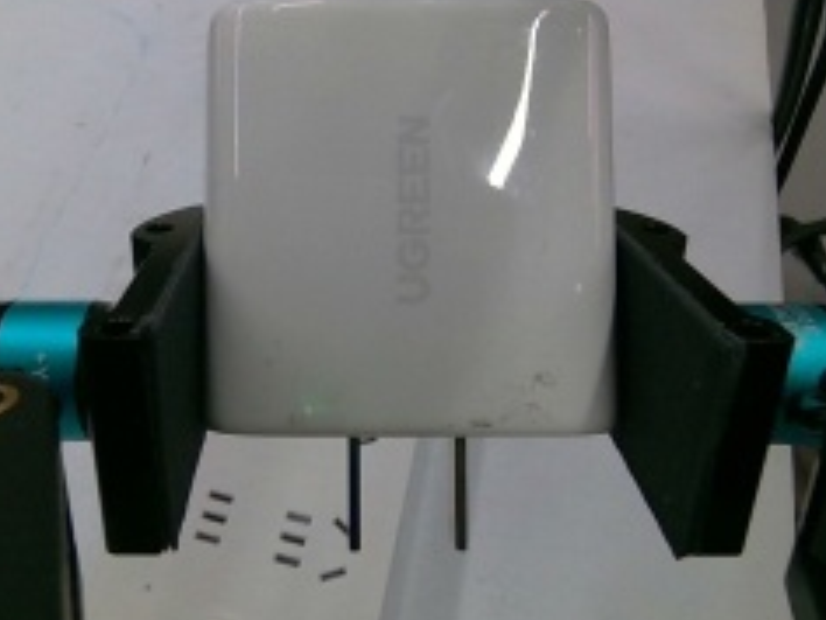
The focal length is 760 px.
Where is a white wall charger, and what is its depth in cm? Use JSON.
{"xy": [411, 229], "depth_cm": 9.5}
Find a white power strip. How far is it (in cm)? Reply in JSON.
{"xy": [253, 604], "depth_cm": 21.8}
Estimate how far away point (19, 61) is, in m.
0.378
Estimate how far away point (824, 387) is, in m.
0.077
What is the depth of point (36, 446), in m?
0.066
